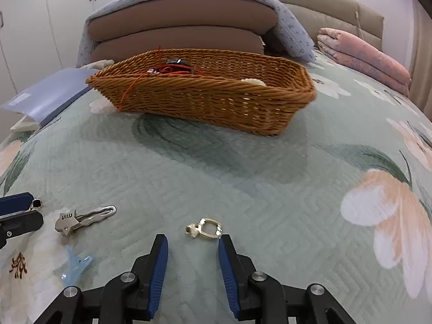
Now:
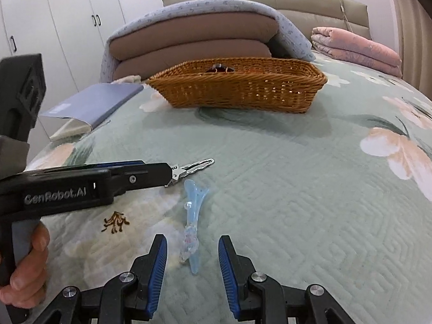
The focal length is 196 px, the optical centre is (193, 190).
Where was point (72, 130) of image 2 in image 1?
[26, 125]
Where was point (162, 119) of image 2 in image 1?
[98, 127]
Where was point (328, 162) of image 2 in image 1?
[277, 236]
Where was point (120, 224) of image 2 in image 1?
[21, 270]
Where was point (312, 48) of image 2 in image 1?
[316, 47]
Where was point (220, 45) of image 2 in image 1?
[205, 33]
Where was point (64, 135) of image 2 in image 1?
[20, 129]
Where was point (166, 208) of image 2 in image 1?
[55, 266]
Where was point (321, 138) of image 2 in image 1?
[284, 185]
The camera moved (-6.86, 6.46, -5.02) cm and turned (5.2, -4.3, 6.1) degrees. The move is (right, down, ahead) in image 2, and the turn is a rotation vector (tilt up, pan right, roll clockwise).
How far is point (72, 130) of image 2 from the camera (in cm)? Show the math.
Match in image 1: (26, 125)
Lens distortion: too large to triangulate
Depth ≈ 37.4 cm
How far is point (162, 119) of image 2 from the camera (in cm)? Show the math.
Match in image 1: (98, 127)
Lens distortion: too large to triangulate
Depth ≈ 30.5 cm
